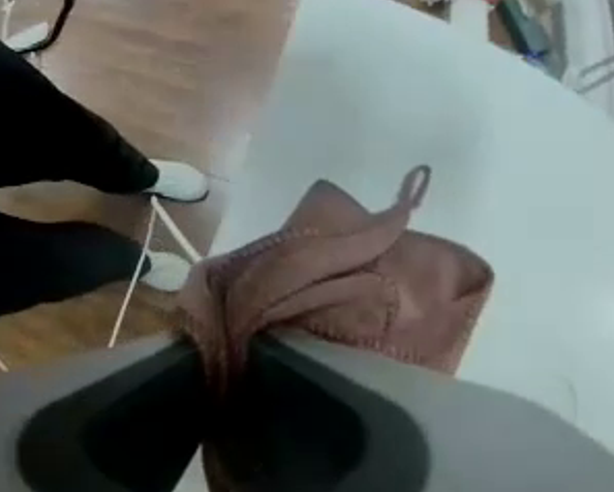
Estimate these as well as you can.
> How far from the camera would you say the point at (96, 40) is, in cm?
76.8
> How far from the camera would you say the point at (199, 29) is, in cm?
83.2
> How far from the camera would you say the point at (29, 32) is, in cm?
69.4
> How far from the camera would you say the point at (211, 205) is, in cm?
90.1
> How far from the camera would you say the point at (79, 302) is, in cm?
85.3
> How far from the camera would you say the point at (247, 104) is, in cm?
88.6
